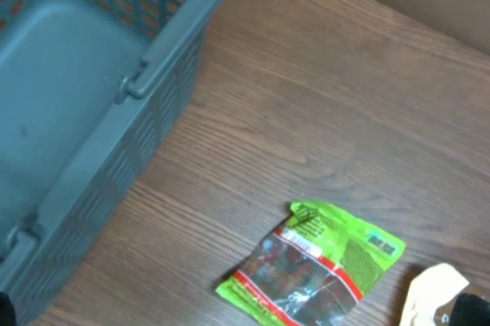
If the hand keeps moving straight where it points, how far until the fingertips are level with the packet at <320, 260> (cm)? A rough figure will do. 29
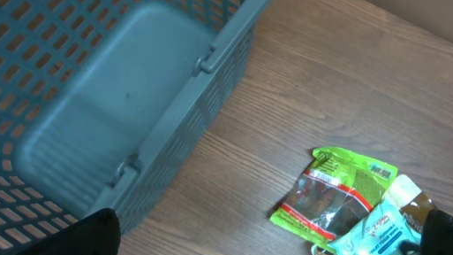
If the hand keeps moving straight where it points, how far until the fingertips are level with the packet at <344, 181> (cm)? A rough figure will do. 28
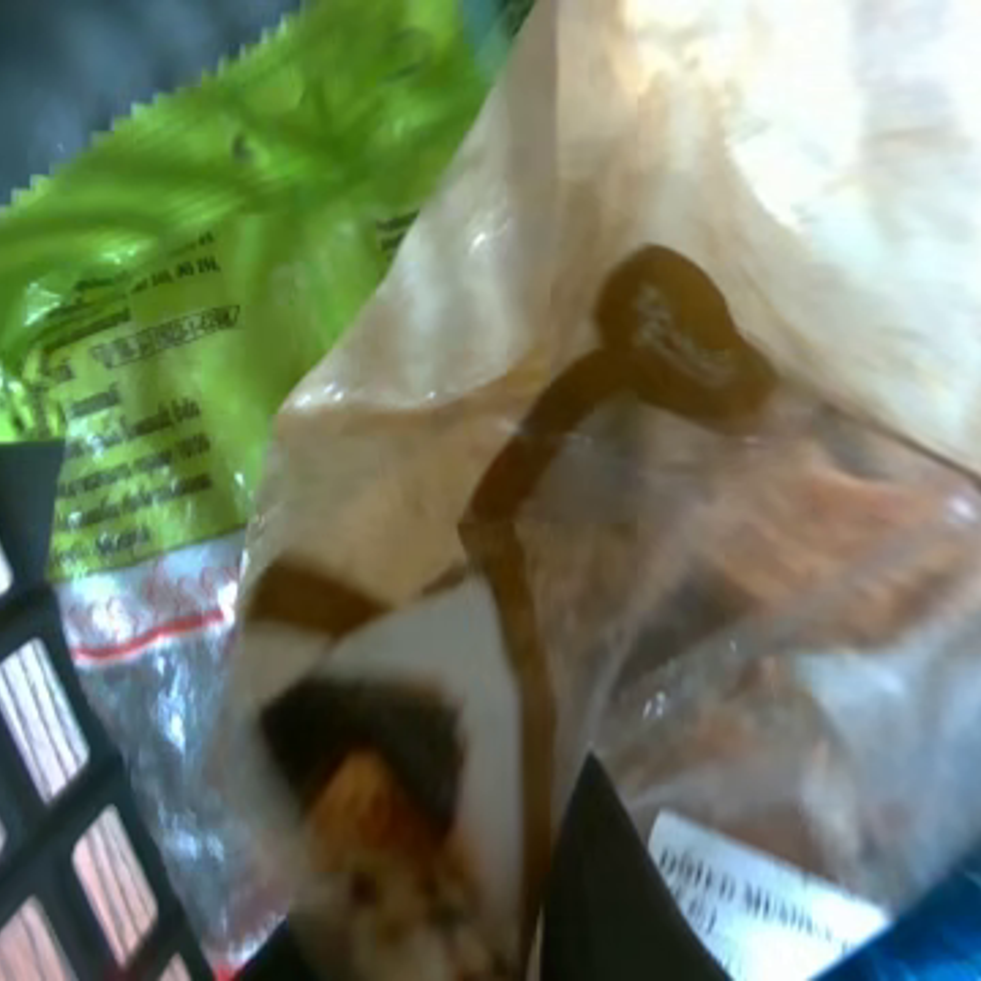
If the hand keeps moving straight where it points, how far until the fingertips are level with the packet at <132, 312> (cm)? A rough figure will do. 5
